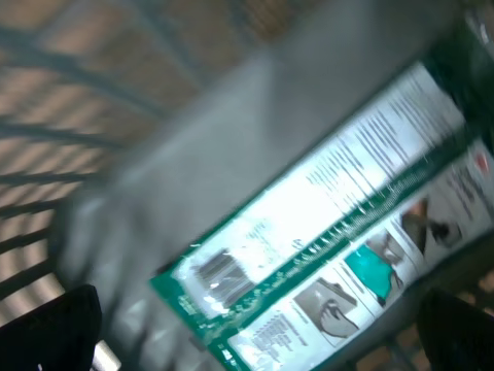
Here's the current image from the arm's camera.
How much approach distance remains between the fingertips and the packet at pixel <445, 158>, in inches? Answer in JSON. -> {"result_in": 6.3}
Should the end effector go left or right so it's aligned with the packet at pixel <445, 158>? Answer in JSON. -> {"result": "right"}
